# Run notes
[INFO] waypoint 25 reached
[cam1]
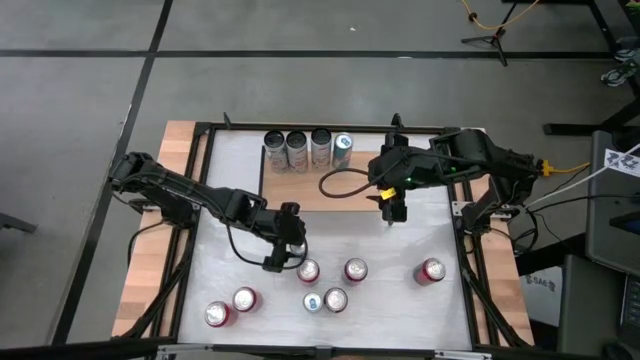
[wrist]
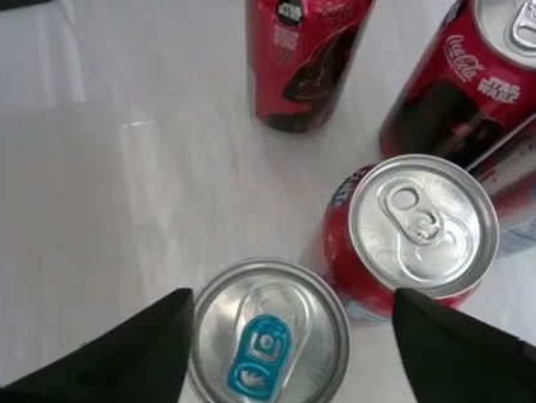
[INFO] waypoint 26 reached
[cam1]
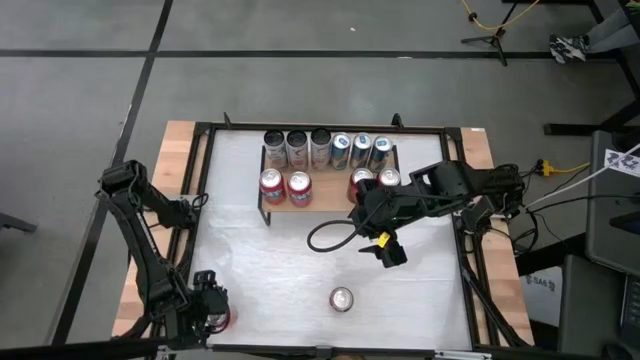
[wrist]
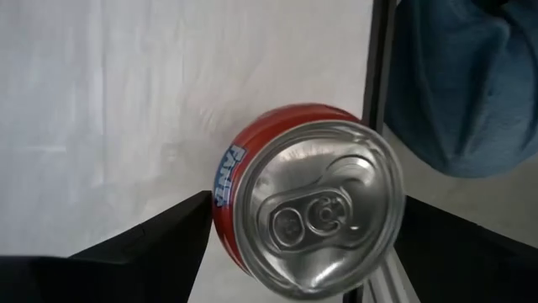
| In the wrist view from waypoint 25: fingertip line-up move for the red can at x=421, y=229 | right: 5 centimeters and up: 1 centimeter |
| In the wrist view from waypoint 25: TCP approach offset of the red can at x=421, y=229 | 4 centimeters |
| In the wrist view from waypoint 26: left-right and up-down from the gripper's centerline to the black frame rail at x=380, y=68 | right: 7 centimeters and up: 5 centimeters |
